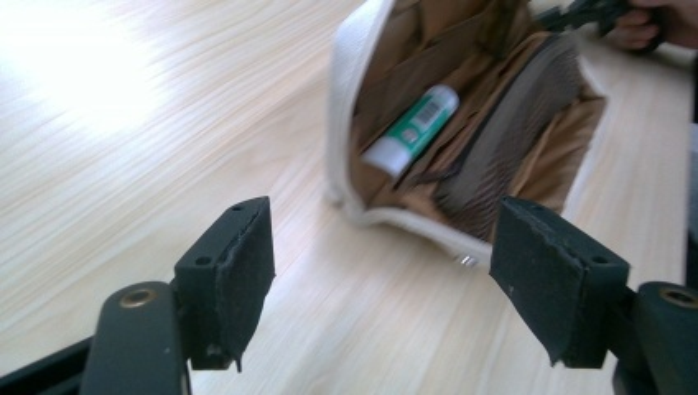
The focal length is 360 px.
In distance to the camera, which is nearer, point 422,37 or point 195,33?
point 422,37

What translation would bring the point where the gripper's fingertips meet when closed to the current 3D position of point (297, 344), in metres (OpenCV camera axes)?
(-0.034, 0.062, 0.054)

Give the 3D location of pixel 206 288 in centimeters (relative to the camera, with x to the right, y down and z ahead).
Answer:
(-2.7, 1.7, 6.8)

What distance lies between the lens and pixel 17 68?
246 mm

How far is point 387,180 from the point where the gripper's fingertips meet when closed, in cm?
9.1

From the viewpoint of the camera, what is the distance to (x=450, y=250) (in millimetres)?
202

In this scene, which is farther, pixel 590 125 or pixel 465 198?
pixel 590 125

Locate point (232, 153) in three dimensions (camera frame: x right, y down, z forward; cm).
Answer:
(-7.4, -2.8, 22.7)

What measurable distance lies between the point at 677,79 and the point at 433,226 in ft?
1.12

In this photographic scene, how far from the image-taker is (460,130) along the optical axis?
0.23m

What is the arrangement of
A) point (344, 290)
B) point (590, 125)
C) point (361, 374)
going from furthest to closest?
1. point (590, 125)
2. point (344, 290)
3. point (361, 374)

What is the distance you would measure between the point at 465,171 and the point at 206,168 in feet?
0.50

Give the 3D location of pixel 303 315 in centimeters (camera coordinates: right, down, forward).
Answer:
(-2.2, 5.8, 17.6)

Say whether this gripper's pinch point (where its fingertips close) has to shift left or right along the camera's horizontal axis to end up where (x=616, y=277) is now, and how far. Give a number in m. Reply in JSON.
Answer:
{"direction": "right", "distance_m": 0.041}

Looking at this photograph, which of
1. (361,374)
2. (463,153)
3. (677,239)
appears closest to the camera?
(361,374)

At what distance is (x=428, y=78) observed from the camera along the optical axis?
25.2 cm

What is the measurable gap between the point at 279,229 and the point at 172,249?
56 mm

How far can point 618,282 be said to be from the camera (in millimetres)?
67

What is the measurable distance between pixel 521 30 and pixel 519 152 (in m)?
0.12

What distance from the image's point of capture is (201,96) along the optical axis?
253 mm

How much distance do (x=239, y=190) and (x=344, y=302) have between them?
91 millimetres

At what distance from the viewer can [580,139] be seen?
0.831ft

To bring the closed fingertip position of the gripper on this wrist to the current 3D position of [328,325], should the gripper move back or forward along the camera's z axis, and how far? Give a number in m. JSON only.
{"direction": "forward", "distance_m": 0.061}

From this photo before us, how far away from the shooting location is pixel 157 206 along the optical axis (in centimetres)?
19.9

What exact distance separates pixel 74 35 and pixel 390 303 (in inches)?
12.10

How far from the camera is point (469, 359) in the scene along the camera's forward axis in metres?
0.17
